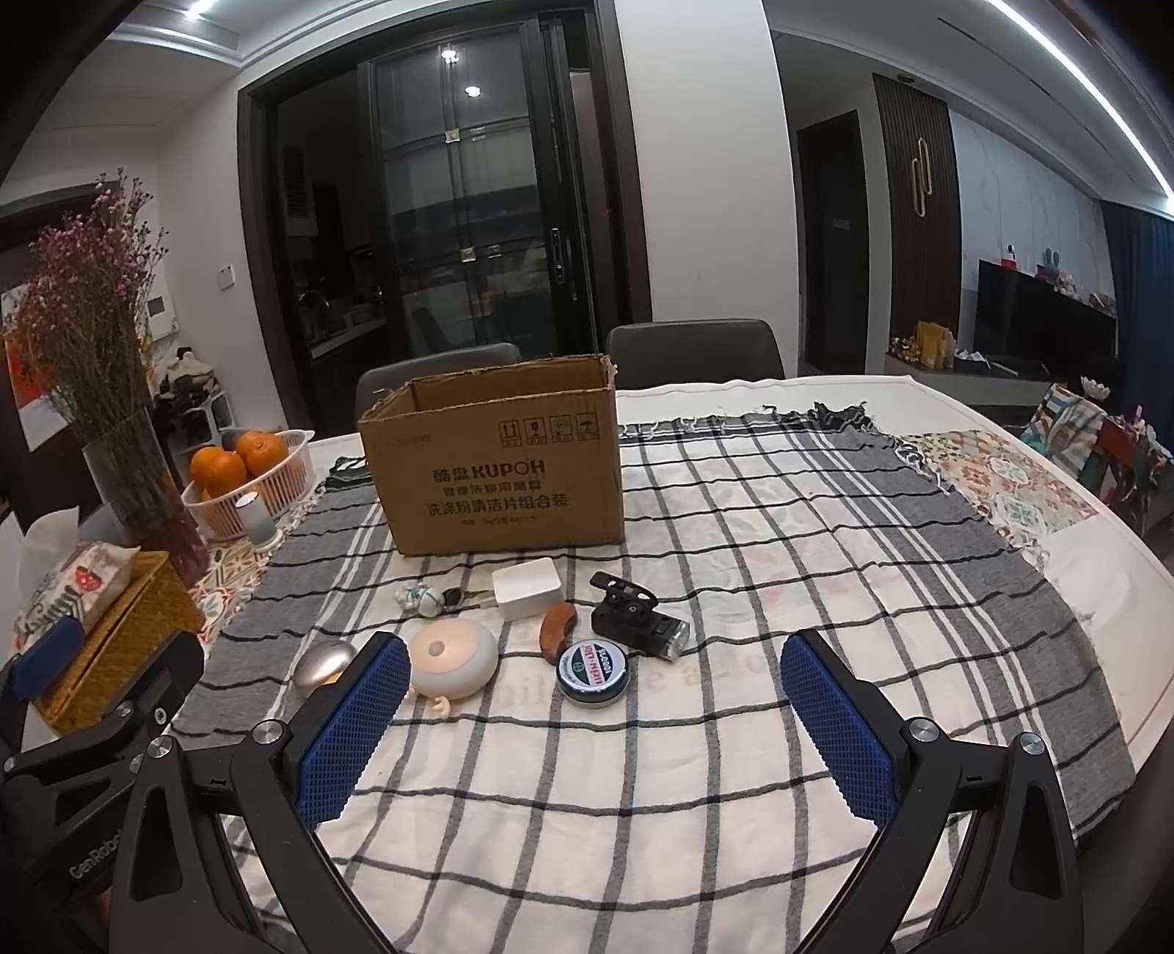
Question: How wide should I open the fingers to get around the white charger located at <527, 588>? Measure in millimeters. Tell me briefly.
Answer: 56 millimeters wide.

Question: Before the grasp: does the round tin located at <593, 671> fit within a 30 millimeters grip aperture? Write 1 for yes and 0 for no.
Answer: 0

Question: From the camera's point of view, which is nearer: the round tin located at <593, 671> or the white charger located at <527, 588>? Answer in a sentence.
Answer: The round tin is nearer.

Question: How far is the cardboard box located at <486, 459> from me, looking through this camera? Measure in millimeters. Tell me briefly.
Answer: Estimated at 381 millimeters.

